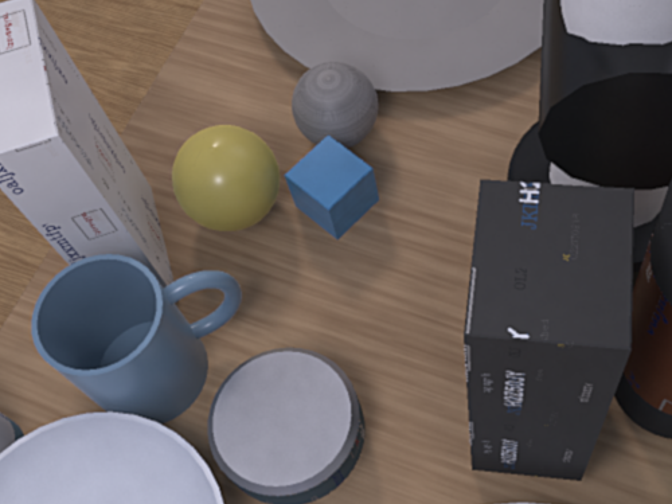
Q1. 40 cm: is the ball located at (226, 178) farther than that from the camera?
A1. yes

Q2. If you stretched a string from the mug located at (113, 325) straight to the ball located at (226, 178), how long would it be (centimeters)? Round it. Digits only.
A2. 11

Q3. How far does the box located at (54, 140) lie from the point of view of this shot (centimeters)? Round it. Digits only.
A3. 43

